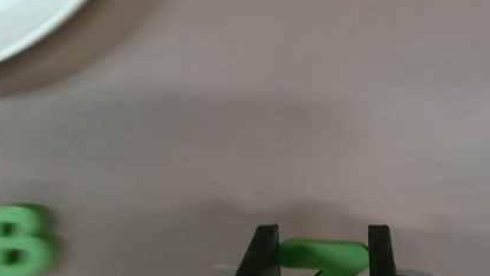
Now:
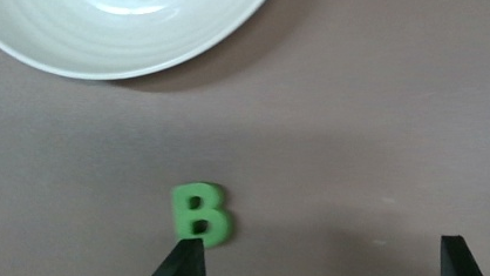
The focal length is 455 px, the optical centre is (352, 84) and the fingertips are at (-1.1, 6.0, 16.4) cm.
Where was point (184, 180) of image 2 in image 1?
out of view
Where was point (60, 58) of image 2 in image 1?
out of view
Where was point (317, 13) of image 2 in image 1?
[164, 9]
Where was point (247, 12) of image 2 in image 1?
[71, 5]
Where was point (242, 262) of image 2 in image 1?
out of view
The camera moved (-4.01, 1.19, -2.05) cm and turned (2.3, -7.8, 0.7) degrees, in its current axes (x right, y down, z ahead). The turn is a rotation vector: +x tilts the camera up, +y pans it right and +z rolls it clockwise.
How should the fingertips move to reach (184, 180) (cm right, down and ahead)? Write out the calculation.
In image 1: out of view, so can't triangulate
Depth by eye ≈ 23.7 cm
Right of the camera = (x − centre x) × depth / focal length = (184 − 352) × 23.7 / 455 = -8.8 cm
Down from the camera = (y − centre y) × depth / focal length = (180 − 84) × 23.7 / 455 = 5.0 cm
Offset = (right, down, depth) − fingertips = (-8.8, 5.0, 23.7) − (-1.1, 6.0, 16.4) = (-7.7, -1.0, 7.3) cm
Between the fingers? no
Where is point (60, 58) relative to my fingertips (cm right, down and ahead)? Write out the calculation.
In image 1: out of view, so can't triangulate
Depth by eye ≈ 23.1 cm
Right of the camera ≈ -15.0 cm
Down from the camera ≈ -1.3 cm
Offset = (right, down, depth) − fingertips = (-15.0, -1.3, 23.1) − (-1.1, 6.0, 16.4) = (-13.9, -7.3, 6.7) cm
Between the fingers? no
